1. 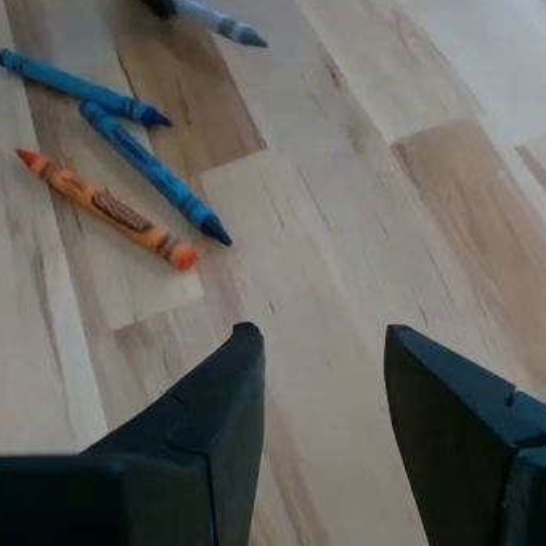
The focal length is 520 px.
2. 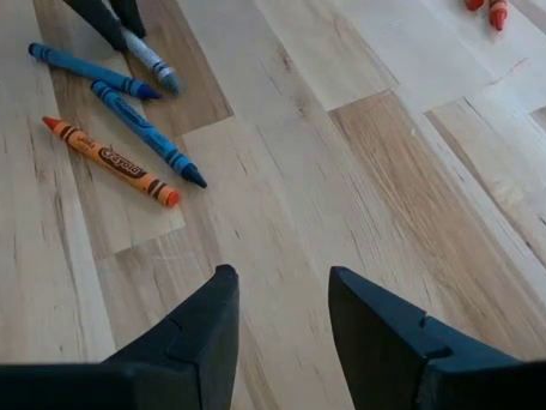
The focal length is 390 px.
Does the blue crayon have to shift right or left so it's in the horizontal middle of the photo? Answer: Right
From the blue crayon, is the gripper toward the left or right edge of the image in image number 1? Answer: Right
